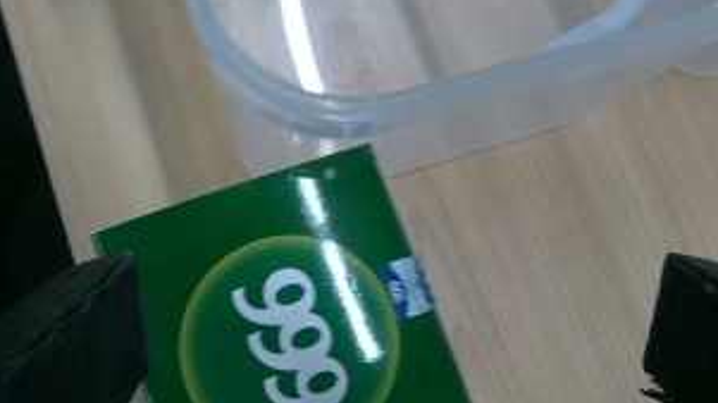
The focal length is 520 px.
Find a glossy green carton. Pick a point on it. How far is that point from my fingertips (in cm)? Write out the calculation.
Where the fingertips would meet: pixel (388, 265), depth ~ 11.2 cm
Glossy green carton: pixel (308, 397), depth ~ 12.5 cm
Ahead = object depth - fingertip depth = 12.5 - 11.2 = 1.3 cm
Right of the fingertips ~ -1.8 cm
Down from the fingertips ~ 3.2 cm
Straight-line distance = sqrt(ahead**2 + right**2 + down**2) = sqrt(1.3**2 + (-1.8)**2 + 3.2**2) = 3.9 cm
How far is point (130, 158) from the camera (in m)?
0.204
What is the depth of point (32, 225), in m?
0.264
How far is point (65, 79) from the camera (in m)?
0.205
